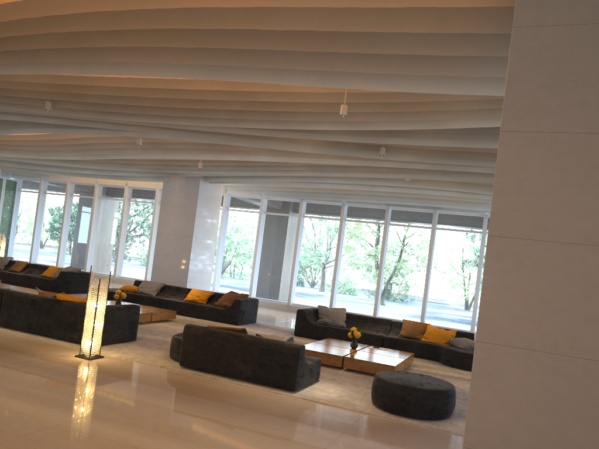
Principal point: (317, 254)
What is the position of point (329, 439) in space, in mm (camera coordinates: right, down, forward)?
(112, 1698, 4760)

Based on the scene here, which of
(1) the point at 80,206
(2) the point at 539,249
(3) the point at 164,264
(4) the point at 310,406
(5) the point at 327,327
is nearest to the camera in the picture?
(2) the point at 539,249

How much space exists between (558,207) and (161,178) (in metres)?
14.5

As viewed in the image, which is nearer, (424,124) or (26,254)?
(424,124)

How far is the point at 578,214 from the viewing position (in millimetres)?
2898

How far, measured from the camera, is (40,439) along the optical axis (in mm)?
3948

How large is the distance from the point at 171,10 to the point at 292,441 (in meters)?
4.34

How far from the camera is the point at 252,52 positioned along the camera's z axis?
18.1 ft

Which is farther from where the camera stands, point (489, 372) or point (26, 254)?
point (26, 254)

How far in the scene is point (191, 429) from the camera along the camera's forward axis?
456 centimetres

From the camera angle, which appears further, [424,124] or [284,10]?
[424,124]

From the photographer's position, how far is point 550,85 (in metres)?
2.99

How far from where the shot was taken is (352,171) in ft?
35.6

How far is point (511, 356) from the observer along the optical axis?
2.98 meters

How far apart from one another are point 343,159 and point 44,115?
17.9ft

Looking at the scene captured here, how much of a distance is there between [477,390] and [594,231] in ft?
3.64

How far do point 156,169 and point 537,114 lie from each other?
12.5m

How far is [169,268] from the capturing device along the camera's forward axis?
14837 mm

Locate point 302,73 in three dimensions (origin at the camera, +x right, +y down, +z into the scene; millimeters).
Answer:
(-162, -1979, 5686)

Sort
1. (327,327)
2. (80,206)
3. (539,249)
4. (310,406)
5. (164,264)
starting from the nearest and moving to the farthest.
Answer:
(539,249), (310,406), (327,327), (164,264), (80,206)

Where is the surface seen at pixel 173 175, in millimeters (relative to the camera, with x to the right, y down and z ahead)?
(-4014, -2196, 14457)

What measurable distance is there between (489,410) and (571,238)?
3.55 feet

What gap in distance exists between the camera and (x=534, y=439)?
2910mm
